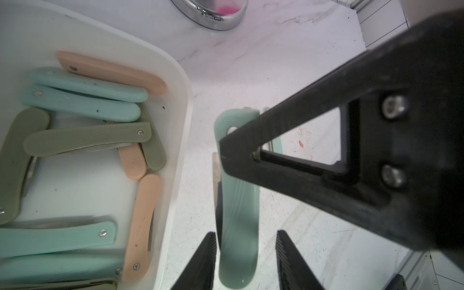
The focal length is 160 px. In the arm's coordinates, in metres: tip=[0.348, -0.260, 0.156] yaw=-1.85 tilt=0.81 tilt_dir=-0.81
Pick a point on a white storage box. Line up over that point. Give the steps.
White storage box: pixel (81, 187)
Where the gripper would land: (240, 237)
Offset right in the image ~ -0.111 m
Offset up in the image ~ 0.025 m
Image right, in the arm's axes = (cos(yaw), sin(yaw)) = (cos(-1.85), sin(-1.85)) = (-0.276, -0.961)
Image up, in the arm's axes = (-sin(yaw), cos(yaw)) = (0.961, -0.276)
Move = offset right * image right + offset up * image up = -0.111 * (-0.276, -0.961) + 0.025 * (0.961, -0.276) = (0.055, 0.100) m
Target = tip + move = (0.348, -0.260) + (0.055, 0.100) = (0.403, -0.160) m
Distance to move = sqrt(0.055**2 + 0.100**2) = 0.114 m
Already lined up (within 0.02 m)? 0.114 >= 0.02, so no
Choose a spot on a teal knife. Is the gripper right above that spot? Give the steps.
Teal knife: pixel (75, 103)
Where the gripper would land: (240, 237)
Offset right in the image ~ -0.123 m
Offset up in the image ~ 0.104 m
Image right, in the arm's axes = (cos(yaw), sin(yaw)) = (cos(-1.85), sin(-1.85)) = (-0.276, -0.961)
Image up, in the arm's axes = (-sin(yaw), cos(yaw)) = (0.961, -0.276)
Move = offset right * image right + offset up * image up = -0.123 * (-0.276, -0.961) + 0.104 * (0.961, -0.276) = (0.134, 0.089) m
Target = tip + move = (0.348, -0.260) + (0.134, 0.089) = (0.482, -0.171) m
Distance to move = sqrt(0.134**2 + 0.089**2) = 0.161 m
Lined up (within 0.02 m)? 0.161 >= 0.02, so no
